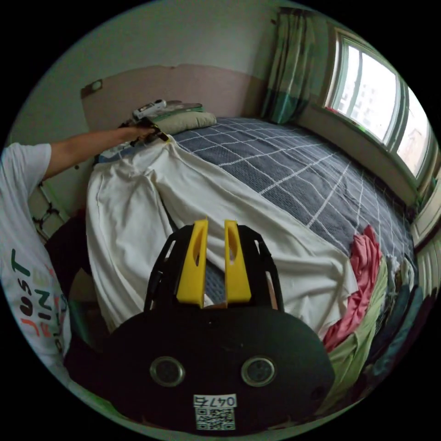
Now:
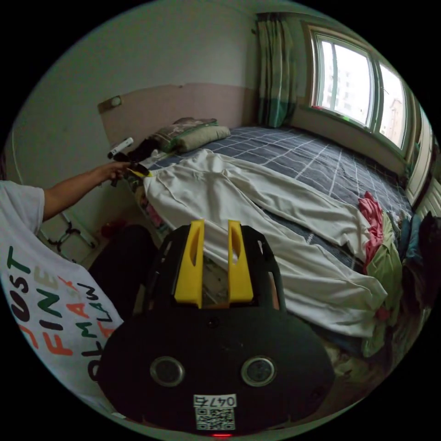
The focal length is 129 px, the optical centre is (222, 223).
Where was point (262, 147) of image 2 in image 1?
[245, 141]
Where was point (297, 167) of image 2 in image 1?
[277, 174]
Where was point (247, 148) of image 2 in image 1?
[225, 141]
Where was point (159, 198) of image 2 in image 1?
[89, 202]
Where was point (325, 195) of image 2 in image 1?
[303, 225]
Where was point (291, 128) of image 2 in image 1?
[298, 127]
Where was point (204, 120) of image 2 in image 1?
[187, 104]
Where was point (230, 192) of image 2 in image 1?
[148, 205]
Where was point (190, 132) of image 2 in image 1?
[165, 117]
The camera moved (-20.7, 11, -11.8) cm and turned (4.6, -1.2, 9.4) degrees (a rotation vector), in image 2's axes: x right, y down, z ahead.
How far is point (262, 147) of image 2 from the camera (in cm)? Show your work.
In image 1: (245, 141)
Lens distortion: too large to triangulate
Depth ≈ 78.0 cm
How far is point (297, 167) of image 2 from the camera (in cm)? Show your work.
In image 1: (277, 174)
Lens distortion: too large to triangulate
Depth ≈ 58.7 cm
